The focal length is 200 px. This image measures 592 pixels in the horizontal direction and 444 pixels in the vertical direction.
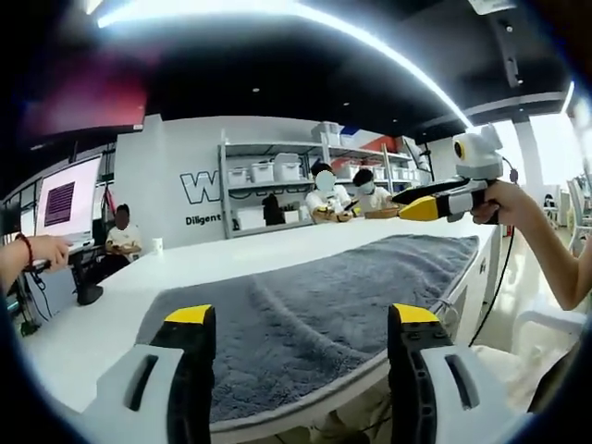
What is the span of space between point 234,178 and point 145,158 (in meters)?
1.486

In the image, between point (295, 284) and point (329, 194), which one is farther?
point (329, 194)

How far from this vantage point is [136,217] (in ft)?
6.640

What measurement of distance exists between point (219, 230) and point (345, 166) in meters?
2.341

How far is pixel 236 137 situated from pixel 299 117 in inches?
50.04

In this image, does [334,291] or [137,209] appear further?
[137,209]

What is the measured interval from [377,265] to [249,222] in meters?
2.335

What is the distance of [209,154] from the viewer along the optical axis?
2682mm

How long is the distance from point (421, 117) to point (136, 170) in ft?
18.641

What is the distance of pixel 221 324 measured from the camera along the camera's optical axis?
0.206 meters

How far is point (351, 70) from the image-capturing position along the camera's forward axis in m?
2.180

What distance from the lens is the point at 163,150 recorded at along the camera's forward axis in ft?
7.411

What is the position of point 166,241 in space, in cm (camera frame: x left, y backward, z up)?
(191.3, -231.4, -29.8)

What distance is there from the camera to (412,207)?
20.4 centimetres

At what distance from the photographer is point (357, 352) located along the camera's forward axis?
13.5cm

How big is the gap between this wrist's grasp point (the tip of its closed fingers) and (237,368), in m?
0.095

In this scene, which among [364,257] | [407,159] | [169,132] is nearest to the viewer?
[364,257]

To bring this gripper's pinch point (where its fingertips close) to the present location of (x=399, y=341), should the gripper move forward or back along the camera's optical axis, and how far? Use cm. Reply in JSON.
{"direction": "back", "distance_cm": 5.6}

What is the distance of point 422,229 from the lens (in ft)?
2.129

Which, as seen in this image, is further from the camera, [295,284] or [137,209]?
[137,209]

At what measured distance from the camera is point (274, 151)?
2.868 metres

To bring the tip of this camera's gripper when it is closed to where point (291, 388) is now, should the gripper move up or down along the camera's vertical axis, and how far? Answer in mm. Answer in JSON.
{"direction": "down", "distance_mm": 74}

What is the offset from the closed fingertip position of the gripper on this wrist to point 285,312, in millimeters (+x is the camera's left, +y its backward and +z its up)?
(15, -99, -62)

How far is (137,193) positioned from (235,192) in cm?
155.4

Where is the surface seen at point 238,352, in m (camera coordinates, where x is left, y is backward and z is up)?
(0.060, -0.152, -0.129)

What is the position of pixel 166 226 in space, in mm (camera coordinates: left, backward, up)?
(1919, -2332, -73)

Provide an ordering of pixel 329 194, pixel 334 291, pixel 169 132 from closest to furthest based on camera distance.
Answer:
1. pixel 334 291
2. pixel 329 194
3. pixel 169 132
